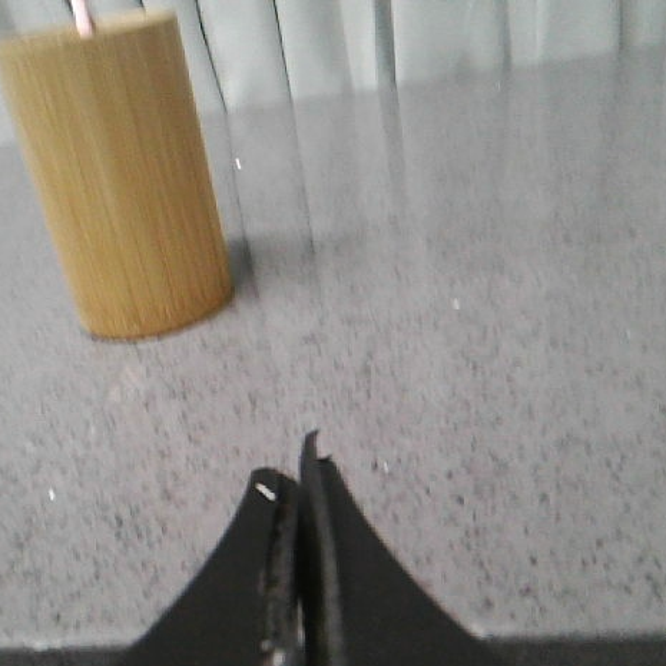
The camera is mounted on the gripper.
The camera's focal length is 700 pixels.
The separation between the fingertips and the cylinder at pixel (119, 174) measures 22 cm.
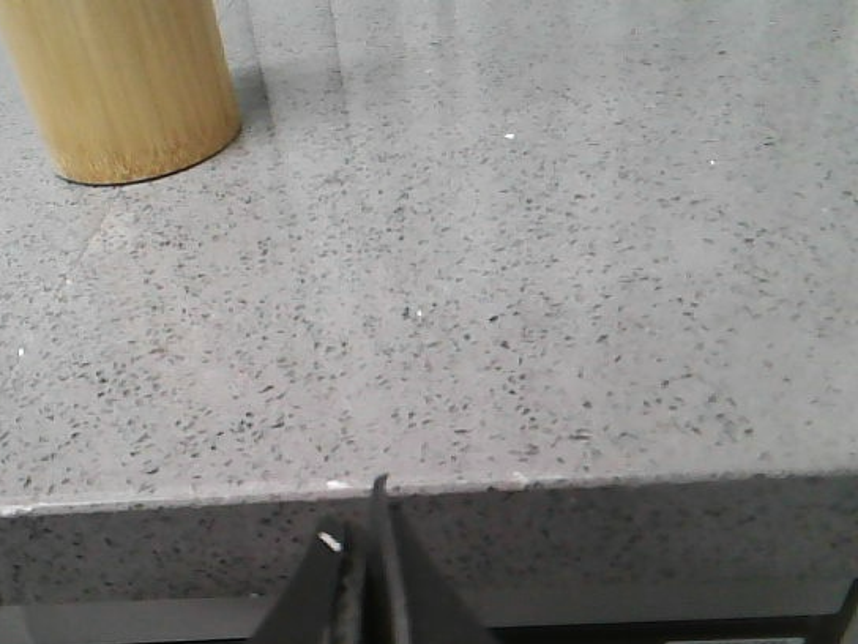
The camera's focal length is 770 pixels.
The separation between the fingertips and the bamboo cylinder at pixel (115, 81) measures 23 cm.
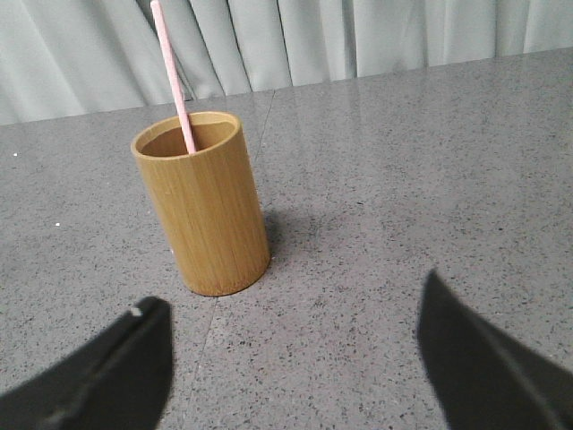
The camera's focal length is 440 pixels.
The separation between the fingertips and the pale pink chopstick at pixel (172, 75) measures 27 cm.
